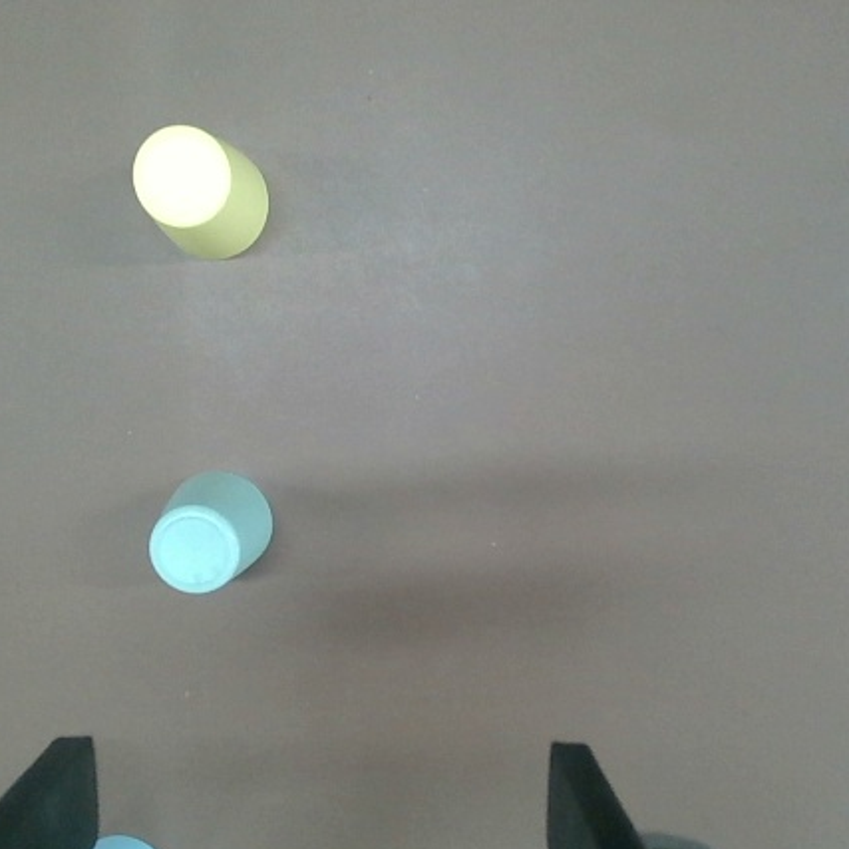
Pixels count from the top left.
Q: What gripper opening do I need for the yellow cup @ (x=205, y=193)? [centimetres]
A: 6.4 cm
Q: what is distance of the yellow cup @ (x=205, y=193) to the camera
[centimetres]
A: 43.9 cm
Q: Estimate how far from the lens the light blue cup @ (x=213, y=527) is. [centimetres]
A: 47.3 cm
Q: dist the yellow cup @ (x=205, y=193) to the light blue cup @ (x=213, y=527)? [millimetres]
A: 196 mm
